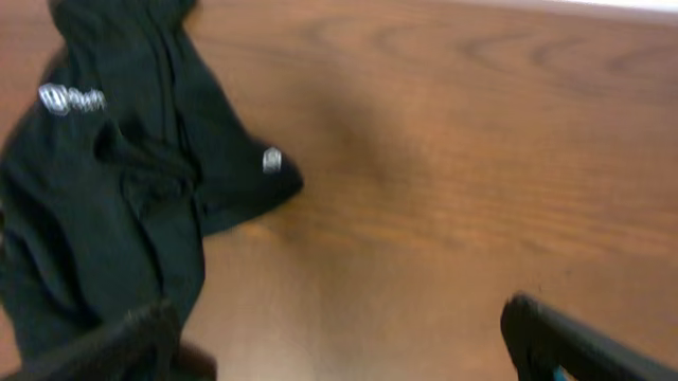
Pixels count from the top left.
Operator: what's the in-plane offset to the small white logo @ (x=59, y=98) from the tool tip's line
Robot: 10.9 in to the left and 0.3 in up.
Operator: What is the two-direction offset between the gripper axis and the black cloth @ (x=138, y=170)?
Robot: Shift 7.3 in to the left and 1.9 in down.
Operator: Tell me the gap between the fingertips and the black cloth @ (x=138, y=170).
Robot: roughly 11.3 in
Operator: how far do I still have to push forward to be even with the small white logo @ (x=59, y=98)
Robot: 10.6 in in the pointing direction.
